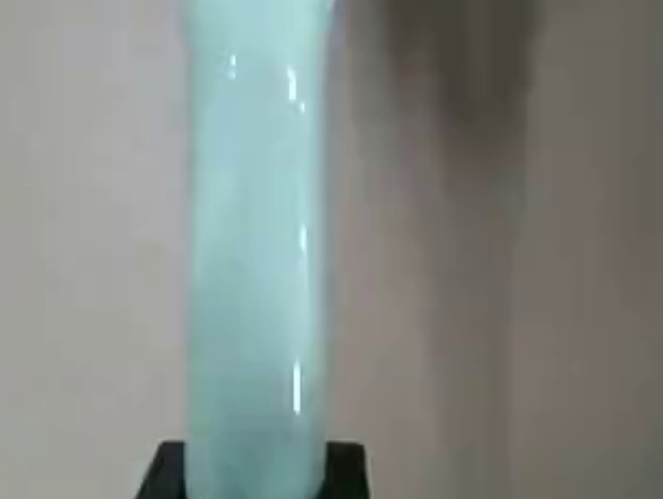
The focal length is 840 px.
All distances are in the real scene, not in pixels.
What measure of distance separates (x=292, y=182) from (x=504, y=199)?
155 millimetres

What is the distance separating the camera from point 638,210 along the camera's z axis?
0.891 feet

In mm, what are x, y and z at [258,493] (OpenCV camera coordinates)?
(-12, 38, 132)

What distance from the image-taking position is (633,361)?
0.295m

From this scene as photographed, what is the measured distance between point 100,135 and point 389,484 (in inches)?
6.59

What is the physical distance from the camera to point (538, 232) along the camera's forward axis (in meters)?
0.275

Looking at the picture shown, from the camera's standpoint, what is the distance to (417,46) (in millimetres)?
248

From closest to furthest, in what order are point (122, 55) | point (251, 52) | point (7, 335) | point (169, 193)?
point (251, 52)
point (122, 55)
point (169, 193)
point (7, 335)

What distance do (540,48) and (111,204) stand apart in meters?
0.148

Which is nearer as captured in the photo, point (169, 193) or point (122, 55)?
point (122, 55)

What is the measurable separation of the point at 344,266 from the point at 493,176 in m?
0.058

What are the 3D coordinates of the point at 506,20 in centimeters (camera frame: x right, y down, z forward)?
(5.1, -6.7, 24.4)

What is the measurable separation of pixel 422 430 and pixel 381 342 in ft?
0.132

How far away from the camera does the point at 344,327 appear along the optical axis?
11.54 inches

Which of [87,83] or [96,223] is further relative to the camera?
[96,223]

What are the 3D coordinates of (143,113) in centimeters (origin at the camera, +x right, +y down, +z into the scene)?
(-6.1, -4.4, 26.7)

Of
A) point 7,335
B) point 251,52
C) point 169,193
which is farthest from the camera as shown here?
point 7,335

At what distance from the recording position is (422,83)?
9.98 inches

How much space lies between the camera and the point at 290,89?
0.412 ft

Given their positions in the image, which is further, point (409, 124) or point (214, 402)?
point (409, 124)

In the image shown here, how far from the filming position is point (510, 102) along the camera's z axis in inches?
10.06

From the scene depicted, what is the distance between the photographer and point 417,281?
284mm

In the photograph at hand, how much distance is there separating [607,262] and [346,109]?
0.101 m
